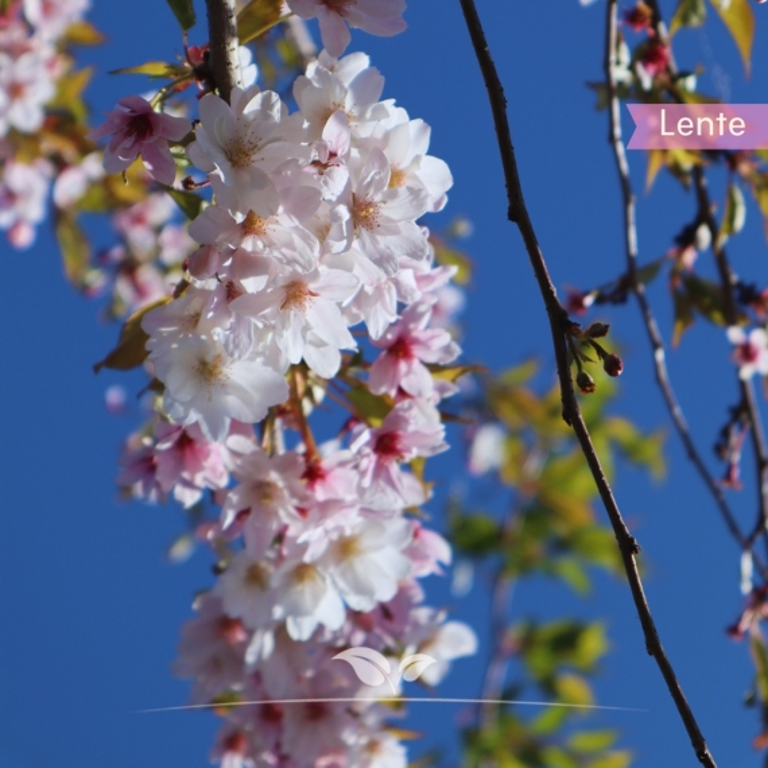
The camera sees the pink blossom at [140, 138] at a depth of 41 cm.
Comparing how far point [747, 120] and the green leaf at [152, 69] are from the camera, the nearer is the green leaf at [152, 69].
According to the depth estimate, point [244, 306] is 40 cm from the camera.
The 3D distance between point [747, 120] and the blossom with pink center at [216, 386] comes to 27 cm.
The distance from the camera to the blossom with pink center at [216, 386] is 42 cm.
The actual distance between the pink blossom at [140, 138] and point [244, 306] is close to 6 cm.
